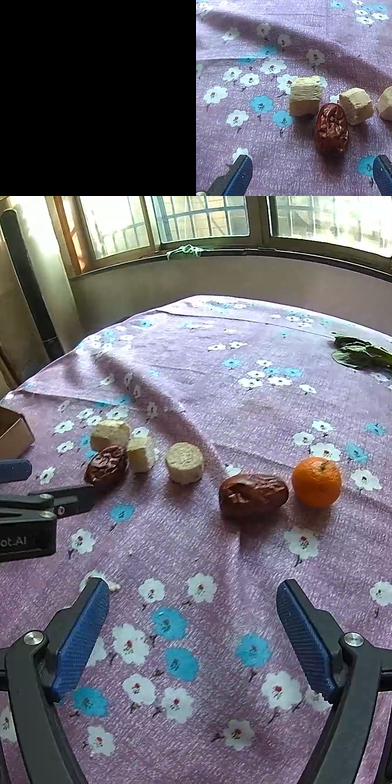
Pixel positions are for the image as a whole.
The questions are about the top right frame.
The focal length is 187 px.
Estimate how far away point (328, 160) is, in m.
0.144
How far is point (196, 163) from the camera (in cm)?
13.8
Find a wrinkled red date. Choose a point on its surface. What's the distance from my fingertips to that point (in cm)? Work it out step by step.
Where the fingertips would meet: pixel (312, 155), depth ≈ 13.1 cm
Wrinkled red date: pixel (332, 129), depth ≈ 13.5 cm
Forward = object depth - fingertip depth = 13.5 - 13.1 = 0.4 cm
Right of the fingertips ≈ 1.4 cm
Down from the fingertips ≈ -1.8 cm
Total distance = √(forward² + right² + down²) = √(0.4² + 1.4² + (-1.8)²) = 2.3 cm
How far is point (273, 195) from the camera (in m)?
0.129
